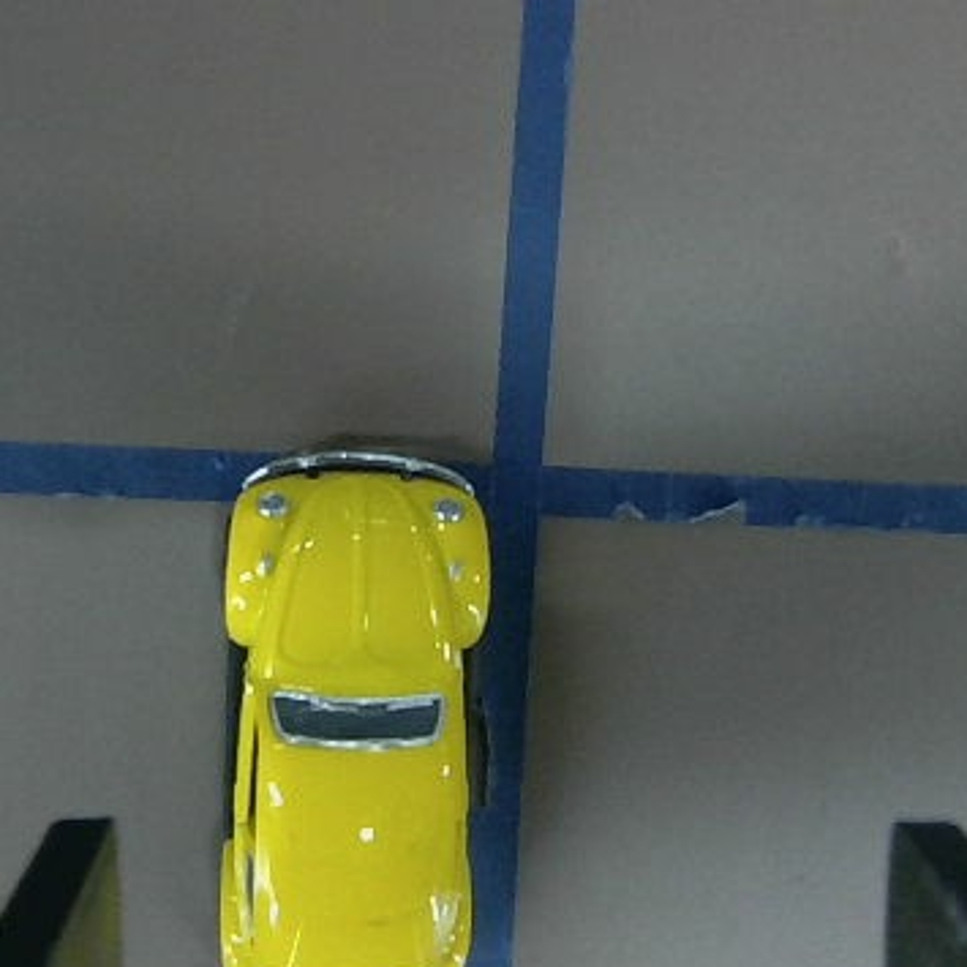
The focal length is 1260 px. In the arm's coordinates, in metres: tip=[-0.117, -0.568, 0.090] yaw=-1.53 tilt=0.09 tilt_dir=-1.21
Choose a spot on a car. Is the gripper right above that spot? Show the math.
Car: pixel (355, 548)
Spot straight below the gripper: (445, 709)
Gap right in the image ~ -0.014 m
Gap up in the image ~ 0.027 m
Image right, in the arm's axes = (cos(yaw), sin(yaw)) = (cos(-1.53), sin(-1.53)) = (0.041, -0.999)
Image up, in the arm's axes = (-sin(yaw), cos(yaw)) = (0.999, 0.041)
Move = gap right * image right + gap up * image up = -0.014 * (0.041, -0.999) + 0.027 * (0.999, 0.041) = (0.026, 0.015) m
Target = tip + move = (-0.117, -0.568) + (0.026, 0.015) = (-0.091, -0.553) m
Distance to move = sqrt(0.026**2 + 0.015**2) = 0.030 m
Lined up (within 0.02 m)? 0.030 >= 0.02, so no
